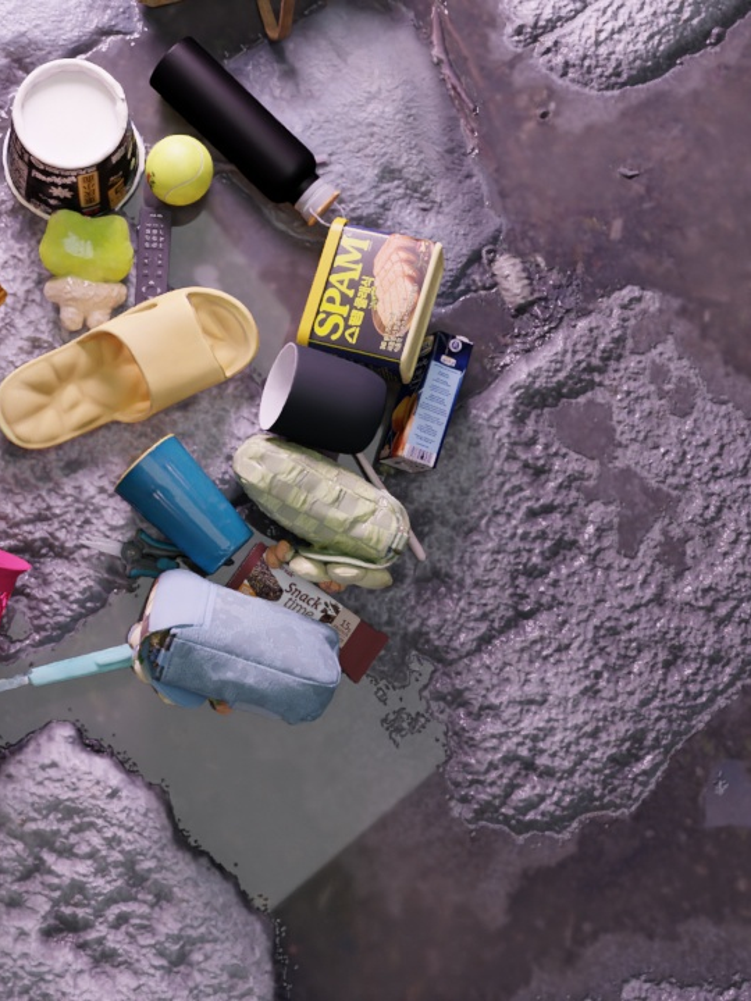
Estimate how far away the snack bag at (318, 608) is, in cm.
122.3
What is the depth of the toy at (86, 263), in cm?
122.4
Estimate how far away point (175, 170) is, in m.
1.198
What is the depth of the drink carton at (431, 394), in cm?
122.7
